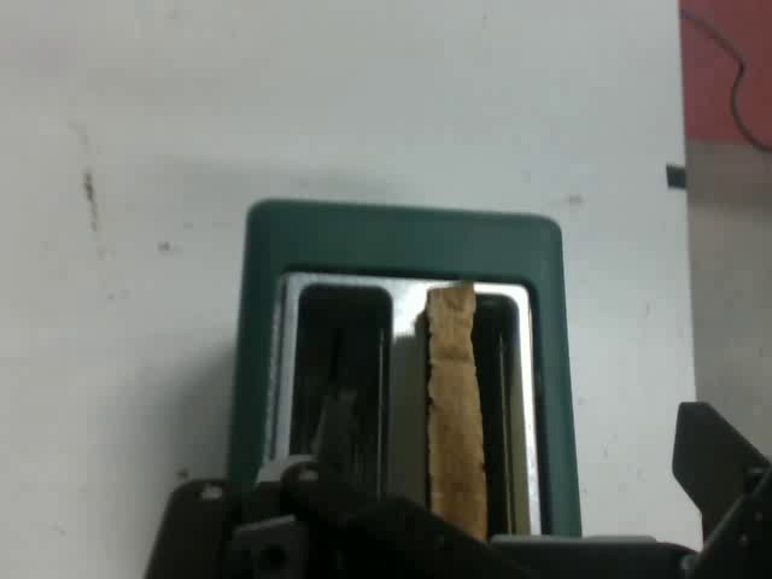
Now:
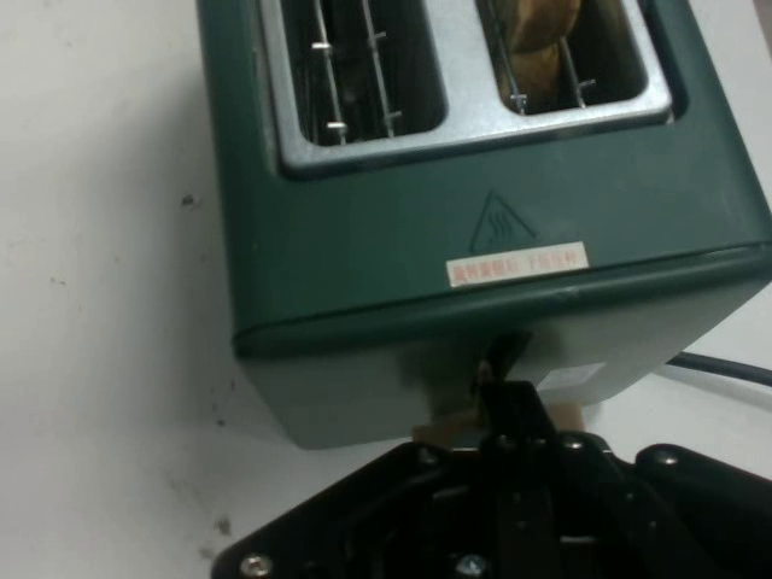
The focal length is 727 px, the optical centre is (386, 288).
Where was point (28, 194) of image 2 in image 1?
[48, 439]
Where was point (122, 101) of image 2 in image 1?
[147, 364]
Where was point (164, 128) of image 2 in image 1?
[178, 397]
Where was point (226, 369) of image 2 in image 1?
out of view
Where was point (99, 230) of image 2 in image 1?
[102, 487]
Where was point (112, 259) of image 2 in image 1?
[107, 518]
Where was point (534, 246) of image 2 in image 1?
out of view
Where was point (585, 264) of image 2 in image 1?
out of view
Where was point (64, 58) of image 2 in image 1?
[106, 311]
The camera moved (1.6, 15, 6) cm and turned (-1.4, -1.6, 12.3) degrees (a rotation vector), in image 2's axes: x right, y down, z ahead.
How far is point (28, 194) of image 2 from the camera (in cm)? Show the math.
Match in image 1: (48, 439)
Lens distortion: small
Without the rotation = (48, 439) rotated by (1.4, 1.6, -12.3) degrees = (111, 484)
Shift in y = 484 − 194 = 290 px
Pixels from centre = 484 − 288 = 196 px
Depth = (focal length × move down − pixels from centre × move ahead) / shift = (727 × 15 − 196 × 6) / 290 = (10905 − 1176) / 290 = 9729 / 290 = 33.5 cm
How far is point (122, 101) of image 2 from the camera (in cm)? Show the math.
Match in image 1: (147, 364)
Lens distortion: small
Without the rotation = (147, 364) rotated by (1.4, 1.6, -12.3) degrees = (189, 392)
Shift in y = 392 − 101 = 291 px
Pixels from centre = 392 − 288 = 104 px
Depth = (focal length × move down − pixels from centre × move ahead) / shift = (727 × 15 − 104 × 6) / 291 = (10905 − 624) / 291 = 10281 / 291 = 35.3 cm
